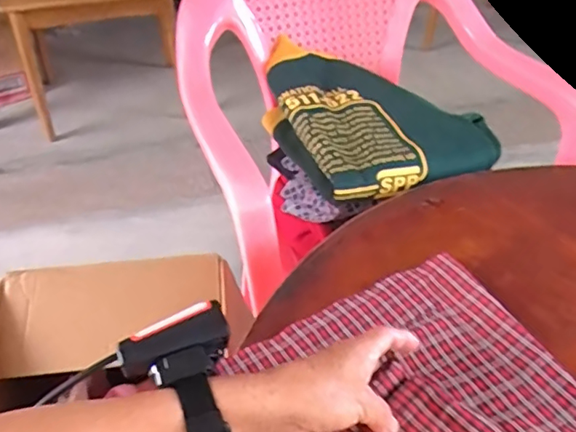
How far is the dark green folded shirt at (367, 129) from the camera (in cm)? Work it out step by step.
Edges: (265, 63), (499, 156)
True size ≈ 36.2 cm
Size in pixels = √((499 − 265)² + (156 − 63)²) = 252 px
Focal length ≈ 550 px
Distance from the camera = focal length × true size ÷ size in pixels = 550 × 36.2 ÷ 252 = 79.0 cm
